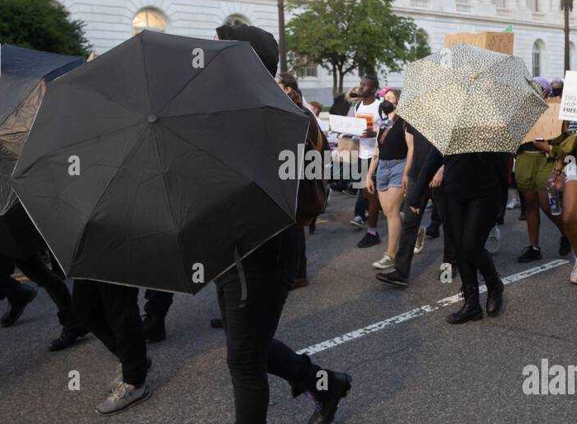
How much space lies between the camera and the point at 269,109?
253cm

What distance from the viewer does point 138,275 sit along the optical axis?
7.84 feet

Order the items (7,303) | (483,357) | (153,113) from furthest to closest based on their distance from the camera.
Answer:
1. (7,303)
2. (483,357)
3. (153,113)

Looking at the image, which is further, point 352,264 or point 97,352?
point 352,264

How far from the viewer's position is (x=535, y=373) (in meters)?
4.13

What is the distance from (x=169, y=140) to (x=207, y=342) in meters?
3.05

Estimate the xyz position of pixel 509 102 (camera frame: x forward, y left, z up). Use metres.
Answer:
(4.88, -1.67, 0.83)

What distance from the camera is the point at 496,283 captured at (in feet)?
17.4

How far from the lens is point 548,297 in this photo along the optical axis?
582 cm

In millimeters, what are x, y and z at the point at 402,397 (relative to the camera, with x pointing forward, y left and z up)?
(3898, -684, -1103)

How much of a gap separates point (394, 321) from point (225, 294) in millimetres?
2808

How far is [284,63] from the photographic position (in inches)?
703

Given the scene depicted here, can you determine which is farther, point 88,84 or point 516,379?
point 516,379

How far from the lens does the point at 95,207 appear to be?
239 centimetres

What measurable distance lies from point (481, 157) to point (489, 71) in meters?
0.66

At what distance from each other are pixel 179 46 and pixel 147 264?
885mm

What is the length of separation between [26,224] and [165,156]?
1.61 metres

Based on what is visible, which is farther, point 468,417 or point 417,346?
point 417,346

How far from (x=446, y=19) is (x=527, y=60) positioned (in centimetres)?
1051

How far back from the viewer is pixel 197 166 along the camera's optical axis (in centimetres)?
236

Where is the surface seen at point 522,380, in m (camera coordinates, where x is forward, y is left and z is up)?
(4.02, -1.46, -1.05)

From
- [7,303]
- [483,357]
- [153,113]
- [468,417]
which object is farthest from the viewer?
[7,303]

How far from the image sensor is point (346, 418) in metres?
3.68
